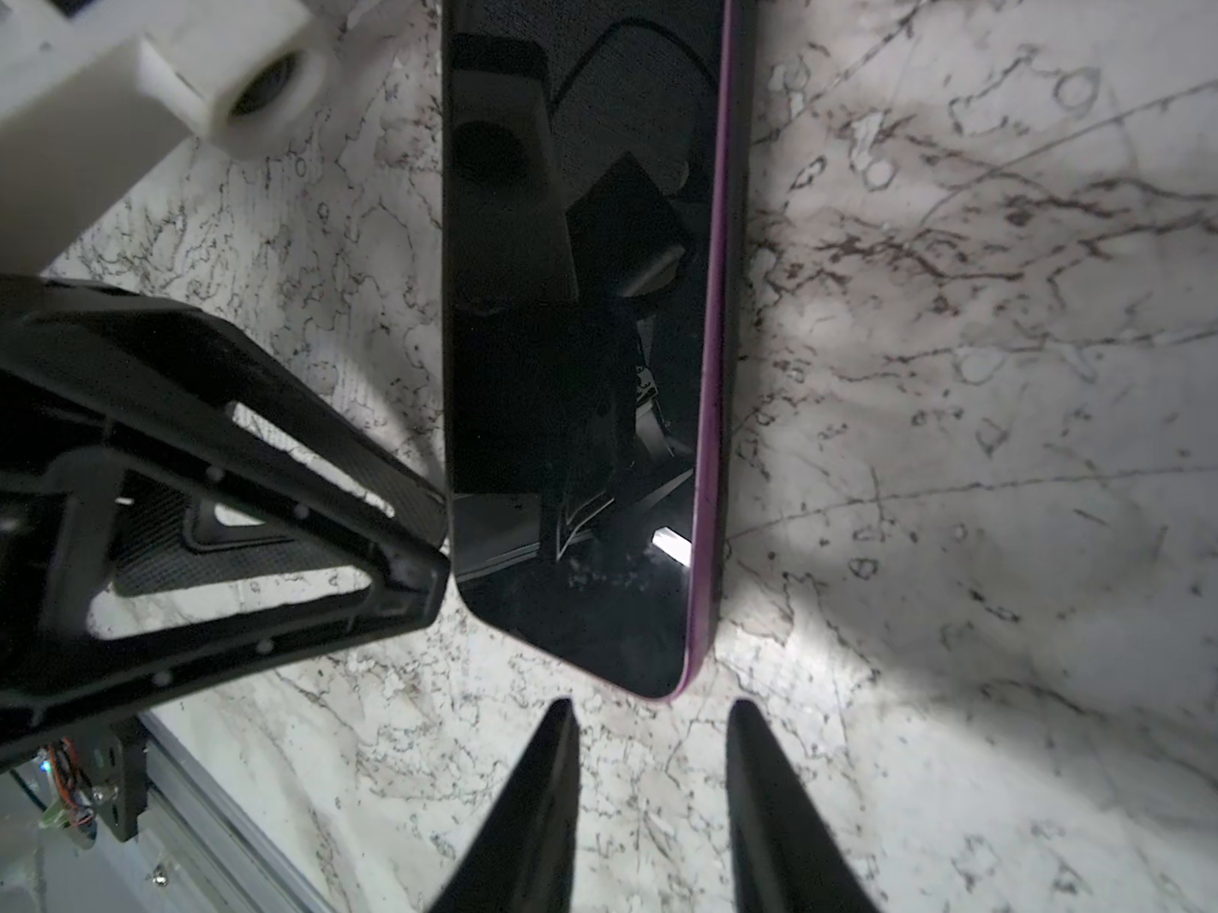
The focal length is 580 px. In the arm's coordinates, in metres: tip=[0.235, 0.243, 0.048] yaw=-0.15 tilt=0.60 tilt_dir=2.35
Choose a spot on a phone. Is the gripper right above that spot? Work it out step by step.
Phone: at (595, 7)
Where the gripper would land: (721, 641)
Error right in the picture ≈ -0.024 m
Error up in the picture ≈ 0.121 m
Picture right, in the arm's axes = (cos(yaw), sin(yaw)) = (cos(-0.15), sin(-0.15)) = (0.989, -0.149)
Picture up, in the arm's axes = (-sin(yaw), cos(yaw)) = (0.149, 0.989)
Move = error right × picture right + error up × picture up = -0.024 × (0.989, -0.149) + 0.121 × (0.149, 0.989) = (-0.006, 0.123) m
Target = tip + move = (0.235, 0.243) + (-0.006, 0.123) = (0.229, 0.366) m
Distance to move = √((-0.006)² + 0.123²) = 0.123 m
Lined up (within 0.02 m)? 0.123 ≥ 0.02, so no
